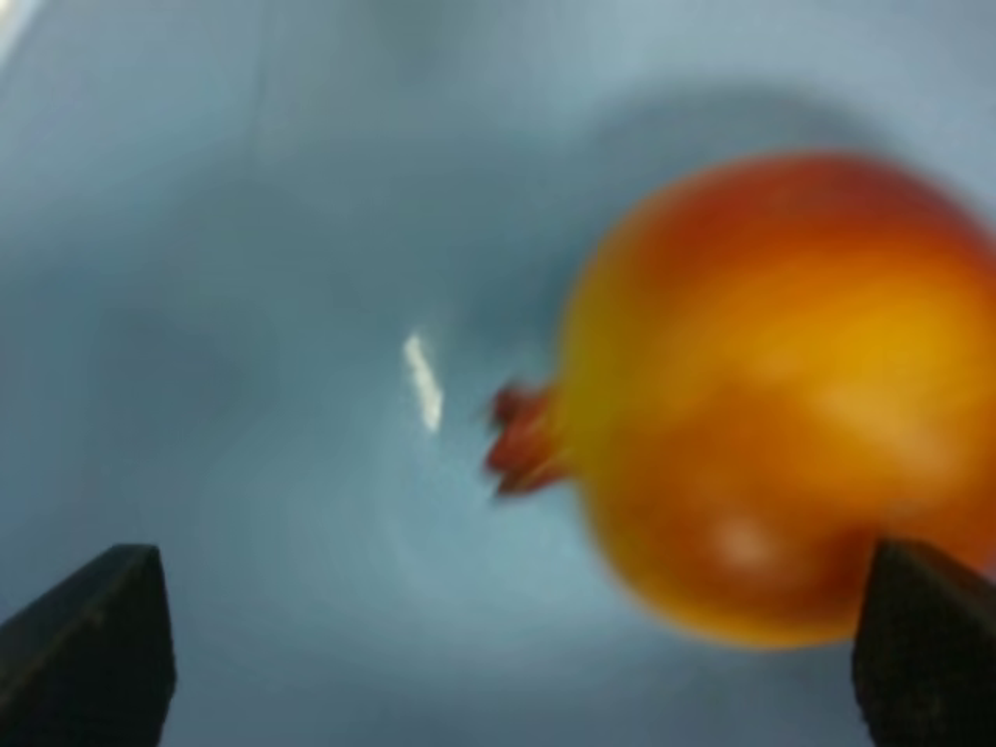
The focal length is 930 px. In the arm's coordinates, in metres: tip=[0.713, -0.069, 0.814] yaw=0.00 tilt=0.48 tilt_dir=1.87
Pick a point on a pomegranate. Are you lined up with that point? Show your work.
Pomegranate: pixel (778, 405)
Where the gripper would land: (574, 546)
Offset right in the image ~ 0.034 m
Offset up in the image ~ 0.027 m
Image right, in the arm's axes = (cos(yaw), sin(yaw)) = (cos(0.00), sin(0.00)) = (1.000, 0.000)
Image up, in the arm's axes = (-sin(yaw), cos(yaw)) = (0.000, 1.000)
Move = offset right * image right + offset up * image up = 0.034 * (1.000, 0.000) + 0.027 * (0.000, 1.000) = (0.034, 0.027) m
New position = tip + move = (0.713, -0.069) + (0.034, 0.027) = (0.747, -0.042) m
Length of the move = sqrt(0.034**2 + 0.027**2) = 0.043 m
Lined up (within 0.02 m)? 0.043 >= 0.02, so no
